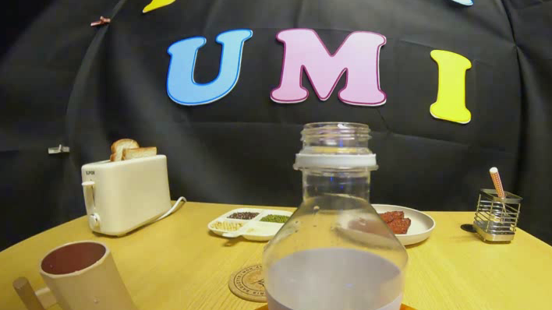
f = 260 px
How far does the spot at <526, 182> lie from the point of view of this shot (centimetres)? 55.8 centimetres
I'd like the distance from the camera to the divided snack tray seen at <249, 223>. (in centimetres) 42.3 centimetres
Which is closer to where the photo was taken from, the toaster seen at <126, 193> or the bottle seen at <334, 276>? The bottle
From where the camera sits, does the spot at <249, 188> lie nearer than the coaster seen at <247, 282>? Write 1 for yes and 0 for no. 0
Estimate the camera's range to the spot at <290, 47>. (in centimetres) 71.9 centimetres
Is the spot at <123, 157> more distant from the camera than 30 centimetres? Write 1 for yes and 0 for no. 1
